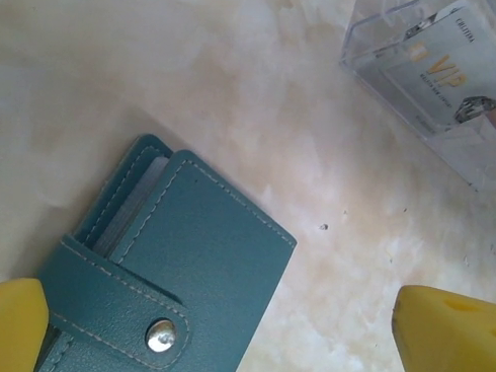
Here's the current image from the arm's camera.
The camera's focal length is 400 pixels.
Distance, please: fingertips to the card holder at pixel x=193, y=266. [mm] around 35 millimeters
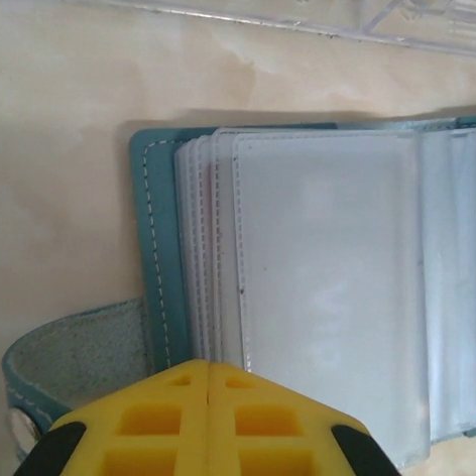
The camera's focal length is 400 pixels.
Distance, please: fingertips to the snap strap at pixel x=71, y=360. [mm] around 33 millimeters
